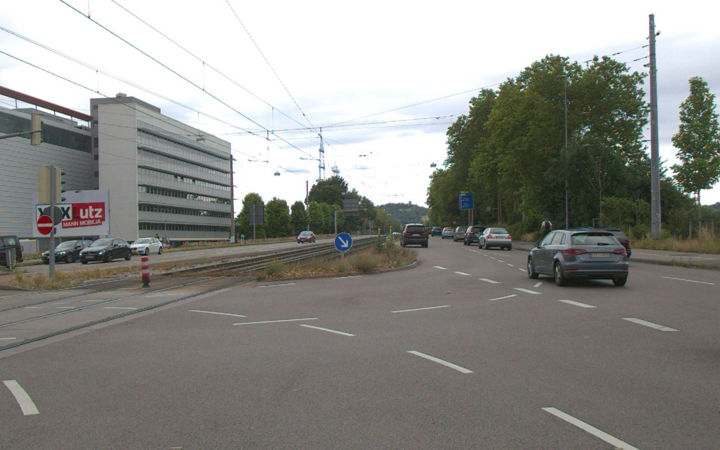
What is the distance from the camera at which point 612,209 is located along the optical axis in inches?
1843

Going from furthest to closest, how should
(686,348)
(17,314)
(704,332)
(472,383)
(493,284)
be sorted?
(493,284) > (17,314) > (704,332) > (686,348) > (472,383)

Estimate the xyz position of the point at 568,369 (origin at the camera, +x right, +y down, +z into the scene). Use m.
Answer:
(2.21, 1.47, 7.70)

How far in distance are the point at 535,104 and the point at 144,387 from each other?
60.1 metres

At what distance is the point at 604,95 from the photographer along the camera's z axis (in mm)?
56499

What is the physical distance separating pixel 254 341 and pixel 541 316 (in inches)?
203

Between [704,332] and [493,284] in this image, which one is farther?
[493,284]

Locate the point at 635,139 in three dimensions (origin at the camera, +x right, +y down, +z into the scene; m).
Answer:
(21.49, -6.37, 56.82)

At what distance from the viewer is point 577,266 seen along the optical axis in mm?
17700

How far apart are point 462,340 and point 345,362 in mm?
2147

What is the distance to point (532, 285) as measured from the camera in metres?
18.5

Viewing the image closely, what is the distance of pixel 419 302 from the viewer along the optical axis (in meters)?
14.5

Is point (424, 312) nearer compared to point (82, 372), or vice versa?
point (82, 372)

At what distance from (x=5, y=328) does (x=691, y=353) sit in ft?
32.8

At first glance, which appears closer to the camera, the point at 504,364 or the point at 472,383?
the point at 472,383

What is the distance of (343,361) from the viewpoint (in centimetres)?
832

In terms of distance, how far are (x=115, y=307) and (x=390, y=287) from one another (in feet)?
22.3

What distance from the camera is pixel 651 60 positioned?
1589 inches

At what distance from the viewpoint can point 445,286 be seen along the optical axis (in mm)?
18316

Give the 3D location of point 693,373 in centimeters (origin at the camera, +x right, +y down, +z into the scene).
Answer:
(344, 146, 752)

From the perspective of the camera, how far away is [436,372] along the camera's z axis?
301 inches

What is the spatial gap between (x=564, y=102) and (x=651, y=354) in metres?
51.2

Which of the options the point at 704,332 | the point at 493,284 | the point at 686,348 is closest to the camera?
the point at 686,348
